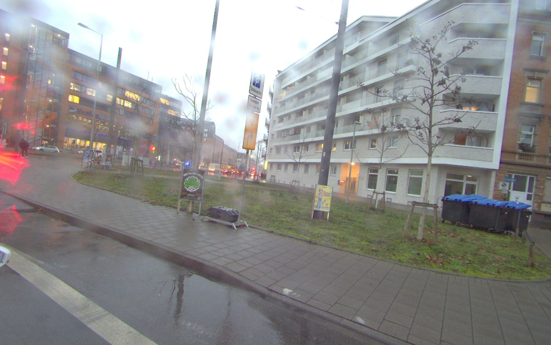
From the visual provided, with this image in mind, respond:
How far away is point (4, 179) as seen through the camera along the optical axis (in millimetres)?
10483

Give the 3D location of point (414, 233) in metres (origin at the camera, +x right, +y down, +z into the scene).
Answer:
(4.45, 1.67, 9.16)

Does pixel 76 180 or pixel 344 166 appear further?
pixel 344 166

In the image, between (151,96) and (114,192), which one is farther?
(151,96)

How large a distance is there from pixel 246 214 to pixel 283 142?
42.6 metres

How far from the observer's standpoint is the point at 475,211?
1321 cm

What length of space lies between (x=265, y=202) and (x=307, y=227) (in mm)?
5518

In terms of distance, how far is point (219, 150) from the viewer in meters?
6.99

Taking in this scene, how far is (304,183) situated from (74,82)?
239 feet

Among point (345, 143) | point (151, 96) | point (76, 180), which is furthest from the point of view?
point (345, 143)

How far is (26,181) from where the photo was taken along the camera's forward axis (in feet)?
34.6

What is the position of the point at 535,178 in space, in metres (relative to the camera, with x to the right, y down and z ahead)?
(20.93, -0.11, 22.89)

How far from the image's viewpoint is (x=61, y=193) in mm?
9056

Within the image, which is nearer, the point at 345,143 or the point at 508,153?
the point at 508,153

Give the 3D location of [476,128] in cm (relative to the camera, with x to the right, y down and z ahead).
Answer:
(433, -108, 613)

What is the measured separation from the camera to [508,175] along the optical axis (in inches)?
892

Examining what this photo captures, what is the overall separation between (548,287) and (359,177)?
28160mm

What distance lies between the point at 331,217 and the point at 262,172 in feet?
16.1

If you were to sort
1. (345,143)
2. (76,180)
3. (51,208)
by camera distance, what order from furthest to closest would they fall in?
(345,143)
(76,180)
(51,208)

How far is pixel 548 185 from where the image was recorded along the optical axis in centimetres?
2285

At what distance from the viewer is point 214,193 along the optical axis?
15.1 meters

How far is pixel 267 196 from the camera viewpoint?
16.7 metres

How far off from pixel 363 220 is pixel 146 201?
310 inches
